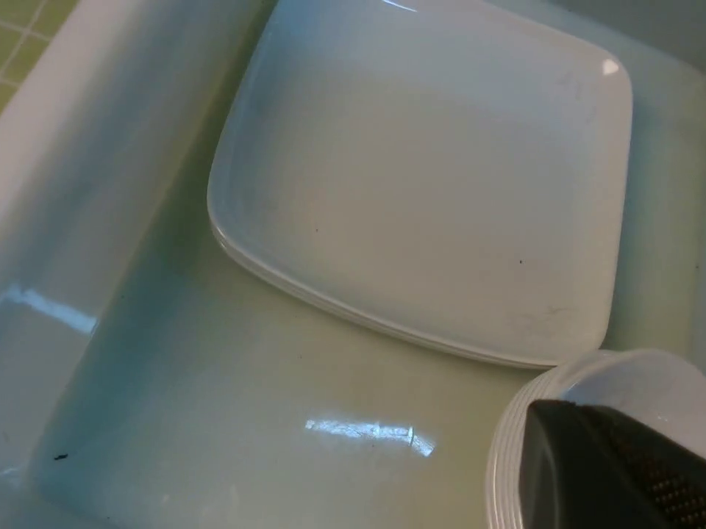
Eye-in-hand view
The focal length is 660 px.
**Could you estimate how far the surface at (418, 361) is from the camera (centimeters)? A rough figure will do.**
Approximately 37 cm

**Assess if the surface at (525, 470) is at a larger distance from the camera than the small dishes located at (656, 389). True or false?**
False

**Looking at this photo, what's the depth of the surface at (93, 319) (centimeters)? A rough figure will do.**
Approximately 33 cm

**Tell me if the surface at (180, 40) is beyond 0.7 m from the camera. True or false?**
False

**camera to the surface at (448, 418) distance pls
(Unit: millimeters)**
Approximately 362 mm

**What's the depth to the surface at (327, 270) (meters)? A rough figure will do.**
Approximately 0.35 m

